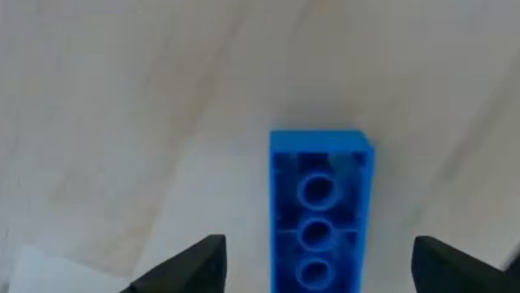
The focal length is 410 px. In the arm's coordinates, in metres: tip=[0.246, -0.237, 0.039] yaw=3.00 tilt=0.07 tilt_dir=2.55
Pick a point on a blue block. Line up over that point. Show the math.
Blue block: at (321, 160)
Where the gripper would land: (314, 206)
Error right in the picture ≈ 0.002 m
Error up in the picture ≈ 0.014 m
Picture right, in the arm's axes = (cos(yaw), sin(yaw)) = (cos(3.00), sin(3.00)) = (-0.990, 0.141)
Picture up, in the arm's axes = (-sin(yaw), cos(yaw)) = (-0.141, -0.990)
Move = error right · picture right + error up · picture up = 0.002 · (-0.990, 0.141) + 0.014 · (-0.141, -0.990) = (-0.004, -0.014) m
Target = tip + move = (0.246, -0.237) + (-0.004, -0.014) = (0.242, -0.251) m
Length of the move = √((-0.004)² + (-0.014)²) = 0.015 m
Already lined up (within 0.02 m)? 0.015 < 0.02, so yes
